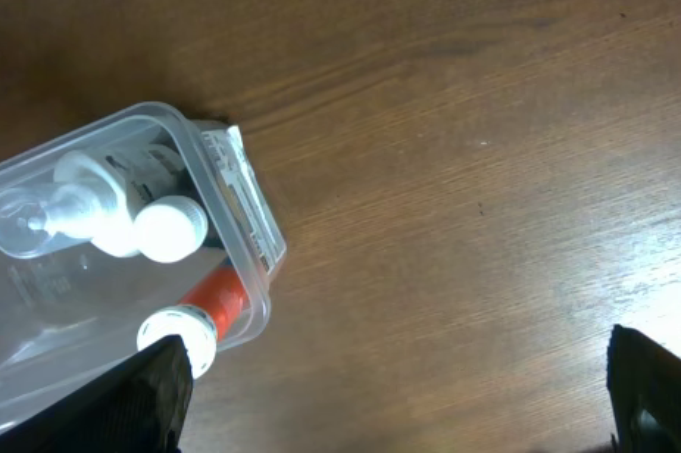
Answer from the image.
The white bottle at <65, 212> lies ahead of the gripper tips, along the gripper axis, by 12.3 cm.
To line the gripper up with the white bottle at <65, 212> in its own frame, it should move 14.7 cm to the left and 3.2 cm down.
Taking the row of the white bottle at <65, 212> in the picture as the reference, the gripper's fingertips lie below it.
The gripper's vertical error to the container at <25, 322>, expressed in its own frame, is 17.8 cm down.
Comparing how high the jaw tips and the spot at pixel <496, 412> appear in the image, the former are higher.
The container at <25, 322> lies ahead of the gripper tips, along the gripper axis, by 21.7 cm.
